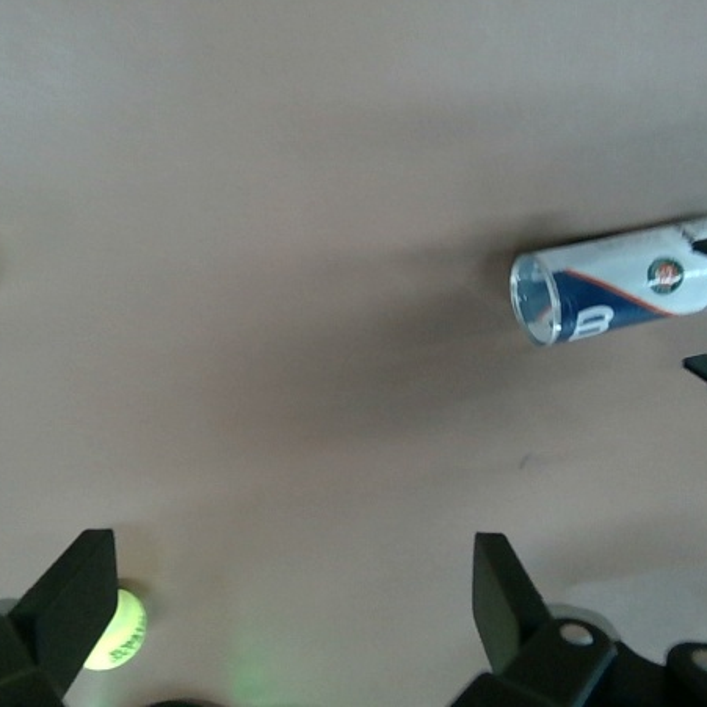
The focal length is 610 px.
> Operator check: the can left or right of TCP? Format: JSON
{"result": "right"}
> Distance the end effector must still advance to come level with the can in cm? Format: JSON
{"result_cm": 29.3}
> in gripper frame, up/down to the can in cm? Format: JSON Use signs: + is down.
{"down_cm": -8.1}
